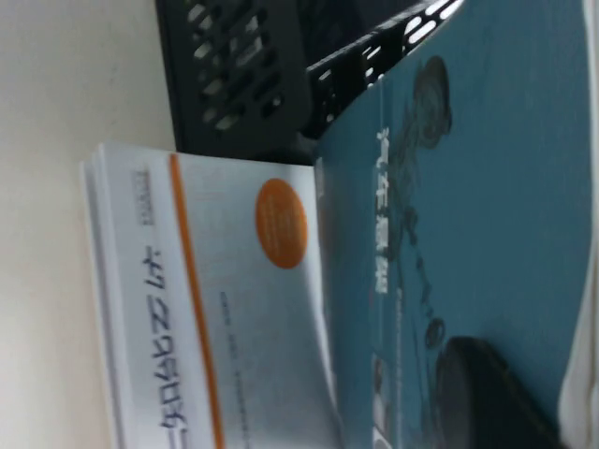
Q1. What is the distance between the camera and point (x=133, y=315)? Use centimeters. A rough figure will do.
A1. Close to 23 centimeters.

Q2. How far away from the viewer does point (x=256, y=118) sit? Use centimeters. A rough figure will do.
A2. It's 32 centimeters away.

Q3. distance from camera to point (x=94, y=379)? Use centimeters. A rough figure will do.
A3. Approximately 28 centimeters.

Q4. Seen from the camera, which is farther off, point (x=27, y=58) or point (x=492, y=387)?
A4. Point (x=27, y=58) lies farther out.

Q5. How much distance separates the camera from point (x=267, y=367)? Use centimeters. A rough figure will do.
A5. Around 28 centimeters.

